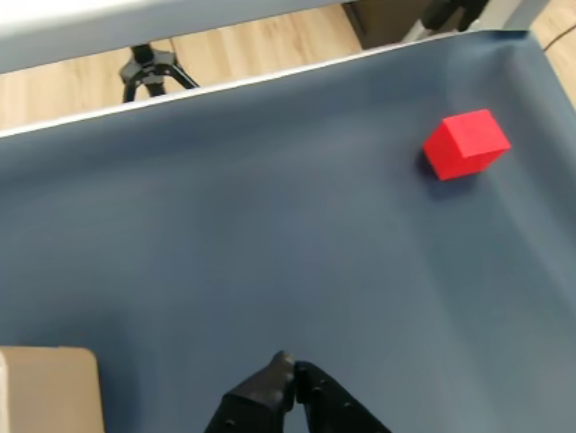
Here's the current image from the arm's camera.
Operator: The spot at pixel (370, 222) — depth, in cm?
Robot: It's 24.8 cm away.
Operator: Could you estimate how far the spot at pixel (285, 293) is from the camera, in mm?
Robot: It's 235 mm away.
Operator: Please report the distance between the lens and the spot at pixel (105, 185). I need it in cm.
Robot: Approximately 25.0 cm.
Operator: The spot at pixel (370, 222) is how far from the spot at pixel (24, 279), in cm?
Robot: Around 13.8 cm.
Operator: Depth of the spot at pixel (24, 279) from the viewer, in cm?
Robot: Somewhere near 23.1 cm.
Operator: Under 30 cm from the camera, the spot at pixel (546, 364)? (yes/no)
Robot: Yes
